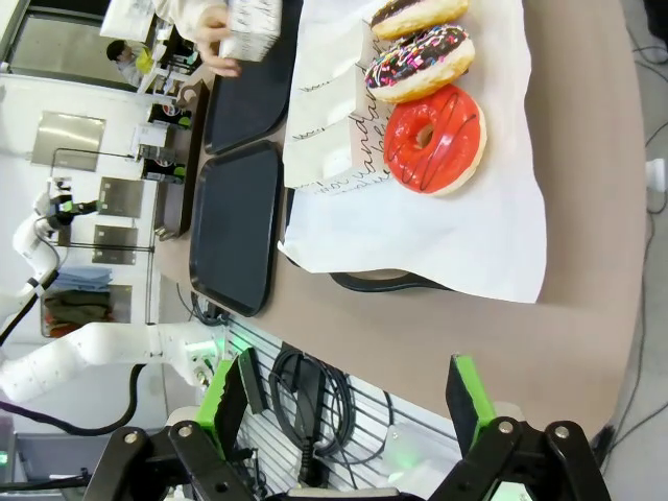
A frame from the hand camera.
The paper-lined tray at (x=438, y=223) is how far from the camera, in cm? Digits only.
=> 30.2
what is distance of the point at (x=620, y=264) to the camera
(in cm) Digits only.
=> 20.0
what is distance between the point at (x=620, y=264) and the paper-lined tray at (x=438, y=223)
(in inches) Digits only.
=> 5.9
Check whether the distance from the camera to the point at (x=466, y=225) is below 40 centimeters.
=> yes
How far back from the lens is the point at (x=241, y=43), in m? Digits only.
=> 0.488
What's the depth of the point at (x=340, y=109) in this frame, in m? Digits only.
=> 0.338
